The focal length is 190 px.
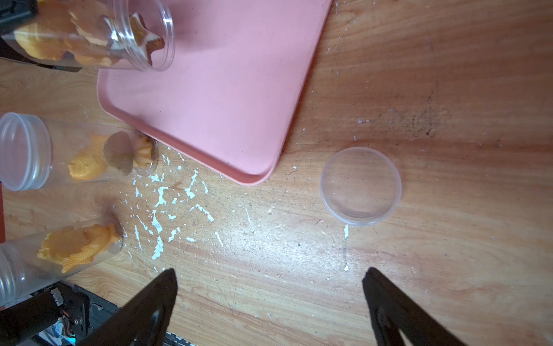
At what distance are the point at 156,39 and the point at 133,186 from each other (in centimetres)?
20.1

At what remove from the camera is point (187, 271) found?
0.859 feet

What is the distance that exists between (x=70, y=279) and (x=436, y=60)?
64.3 cm

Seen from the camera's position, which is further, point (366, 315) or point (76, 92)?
point (76, 92)

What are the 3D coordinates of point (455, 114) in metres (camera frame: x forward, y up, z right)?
(0.146, 0.038, 0.140)

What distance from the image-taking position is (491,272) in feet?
0.47

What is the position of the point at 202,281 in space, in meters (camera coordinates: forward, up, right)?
(0.253, -0.138, -0.090)

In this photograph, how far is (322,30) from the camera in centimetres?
17.8

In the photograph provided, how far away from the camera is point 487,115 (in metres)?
0.14

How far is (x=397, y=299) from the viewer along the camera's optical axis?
7.3 centimetres

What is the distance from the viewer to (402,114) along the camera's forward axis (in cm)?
15.9

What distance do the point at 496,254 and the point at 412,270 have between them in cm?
5.5

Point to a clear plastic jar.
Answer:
(119,36)

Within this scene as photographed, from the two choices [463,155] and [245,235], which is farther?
[245,235]

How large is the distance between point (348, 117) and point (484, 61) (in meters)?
0.10

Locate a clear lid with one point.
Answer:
[360,185]

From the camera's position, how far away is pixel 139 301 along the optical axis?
0.07m

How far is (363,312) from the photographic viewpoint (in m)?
0.18

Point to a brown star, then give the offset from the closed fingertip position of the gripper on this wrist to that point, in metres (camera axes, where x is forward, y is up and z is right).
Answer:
(150, 43), offset (0.095, 0.165, -0.119)
